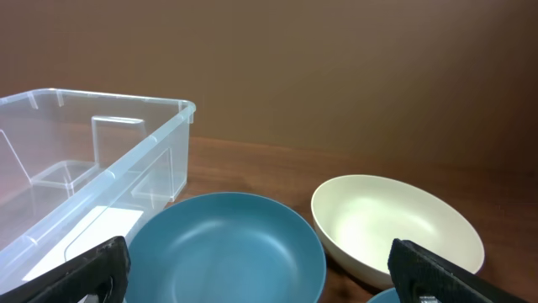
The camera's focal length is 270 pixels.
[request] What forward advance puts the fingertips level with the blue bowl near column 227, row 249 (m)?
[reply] 0.179 metres
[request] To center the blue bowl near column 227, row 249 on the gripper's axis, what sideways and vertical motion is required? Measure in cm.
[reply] left 4.9 centimetres / down 17.6 centimetres
